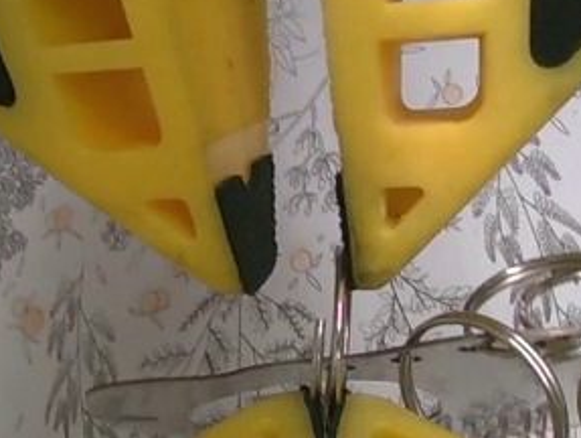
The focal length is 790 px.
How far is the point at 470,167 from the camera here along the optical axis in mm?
81

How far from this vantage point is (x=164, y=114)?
83 mm

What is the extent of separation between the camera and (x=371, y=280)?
0.091 meters

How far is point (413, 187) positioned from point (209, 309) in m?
0.248

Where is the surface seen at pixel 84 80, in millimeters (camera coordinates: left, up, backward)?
(23, 16, -88)

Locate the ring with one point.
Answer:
[339, 327]

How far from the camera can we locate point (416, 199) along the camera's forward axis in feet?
0.280

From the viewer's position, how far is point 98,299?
1.147ft

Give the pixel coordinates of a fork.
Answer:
(187, 398)

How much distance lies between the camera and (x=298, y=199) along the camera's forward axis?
32.6 cm

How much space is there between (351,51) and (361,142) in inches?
0.40

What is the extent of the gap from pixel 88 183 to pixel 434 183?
1.52 inches

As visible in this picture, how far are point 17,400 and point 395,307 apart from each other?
0.172m

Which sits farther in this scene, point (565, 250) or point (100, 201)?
point (565, 250)

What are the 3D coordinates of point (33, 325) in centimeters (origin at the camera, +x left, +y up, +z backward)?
(11.4, -4.7, -35.9)

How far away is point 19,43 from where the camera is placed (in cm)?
8.2

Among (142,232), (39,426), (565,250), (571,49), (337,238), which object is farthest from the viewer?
(39,426)

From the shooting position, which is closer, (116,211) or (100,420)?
(116,211)

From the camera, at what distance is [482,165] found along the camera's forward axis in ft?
0.266
